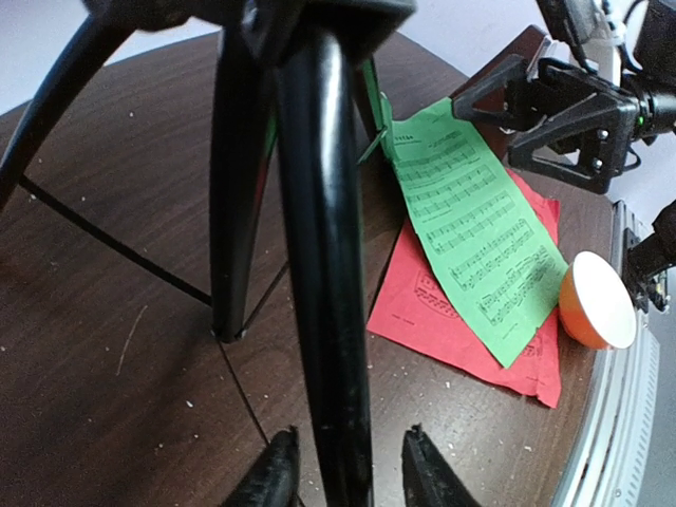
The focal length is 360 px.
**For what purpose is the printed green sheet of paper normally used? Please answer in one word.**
Music

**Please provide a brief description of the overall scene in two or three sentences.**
Several glossy black legs stand over a dark brown wood-grain surface. To the right, a green sheet of printed music overlaps a red sheet, with a rounded container that is orange outside and pale inside lying beside them. A black robotic gripper reaches in from the upper right, and the tips of another gripper are visible at the bottom edge.

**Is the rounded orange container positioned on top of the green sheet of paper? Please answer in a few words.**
No, it is beside it.

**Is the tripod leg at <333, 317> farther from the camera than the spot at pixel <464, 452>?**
No

